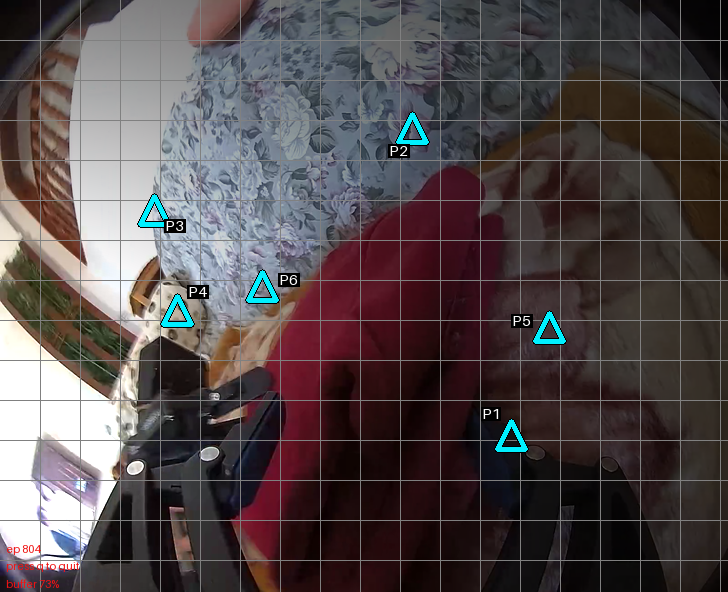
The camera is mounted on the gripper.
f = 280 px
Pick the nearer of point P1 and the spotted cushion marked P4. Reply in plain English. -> The closer one is point P1.
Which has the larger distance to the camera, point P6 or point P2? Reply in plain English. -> My answer is point P6.
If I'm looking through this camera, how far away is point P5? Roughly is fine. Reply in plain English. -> Looks like 107 millimeters.
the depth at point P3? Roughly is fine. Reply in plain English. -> The camera is 639 millimeters from point P3.
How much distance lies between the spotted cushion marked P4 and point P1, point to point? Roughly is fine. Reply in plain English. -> Approximately 893 millimeters.
